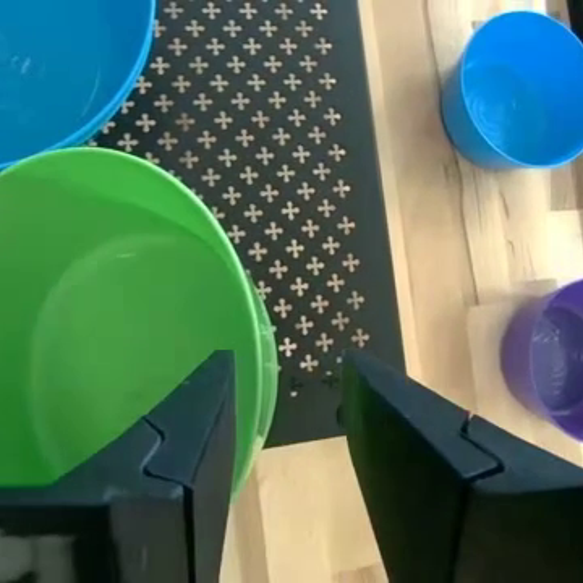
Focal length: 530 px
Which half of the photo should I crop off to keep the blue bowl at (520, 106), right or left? left
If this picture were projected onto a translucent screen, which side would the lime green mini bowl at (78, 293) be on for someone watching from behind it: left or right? right
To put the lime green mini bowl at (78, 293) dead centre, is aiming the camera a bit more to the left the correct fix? yes
